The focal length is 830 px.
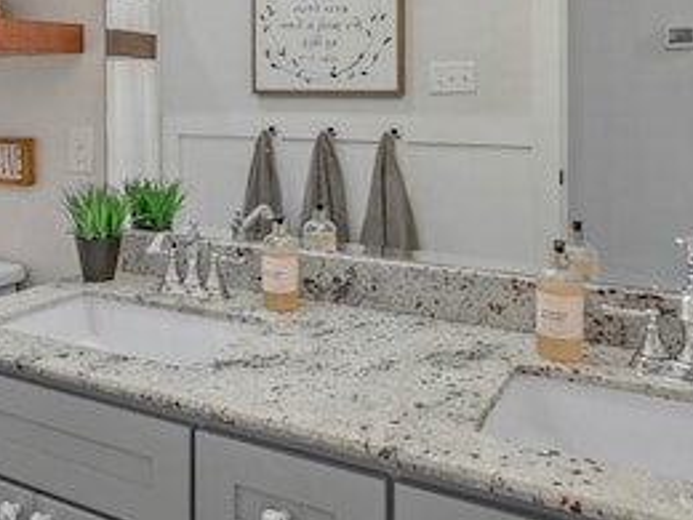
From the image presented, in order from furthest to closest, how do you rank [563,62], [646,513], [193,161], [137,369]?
[193,161] > [563,62] > [137,369] > [646,513]

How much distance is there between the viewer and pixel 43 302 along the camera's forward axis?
1696 mm

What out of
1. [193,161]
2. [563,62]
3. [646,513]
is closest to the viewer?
[646,513]

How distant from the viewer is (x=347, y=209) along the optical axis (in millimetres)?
1753

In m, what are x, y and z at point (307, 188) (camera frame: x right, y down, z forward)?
(-0.09, -0.16, 1.79)

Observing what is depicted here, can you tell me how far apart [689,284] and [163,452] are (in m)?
0.84

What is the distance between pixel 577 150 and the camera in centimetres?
155

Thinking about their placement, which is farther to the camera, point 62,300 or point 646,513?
point 62,300

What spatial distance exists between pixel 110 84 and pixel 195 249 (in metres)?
0.50

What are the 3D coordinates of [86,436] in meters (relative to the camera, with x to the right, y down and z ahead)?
(-0.42, 0.28, 1.30)

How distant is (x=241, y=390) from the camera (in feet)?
4.02

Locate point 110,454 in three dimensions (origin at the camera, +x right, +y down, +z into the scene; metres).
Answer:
(-0.37, 0.30, 1.28)

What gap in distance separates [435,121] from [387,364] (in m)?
0.53

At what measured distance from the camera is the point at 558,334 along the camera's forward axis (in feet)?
4.58

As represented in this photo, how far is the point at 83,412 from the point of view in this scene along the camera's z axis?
1296 mm

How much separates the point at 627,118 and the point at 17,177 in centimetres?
148

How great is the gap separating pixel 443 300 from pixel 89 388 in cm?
70

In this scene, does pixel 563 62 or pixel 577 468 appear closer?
pixel 577 468

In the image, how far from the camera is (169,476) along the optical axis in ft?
4.03

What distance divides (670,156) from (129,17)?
121cm

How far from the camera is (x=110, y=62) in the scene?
6.39 ft

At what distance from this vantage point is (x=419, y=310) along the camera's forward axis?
1.67 metres
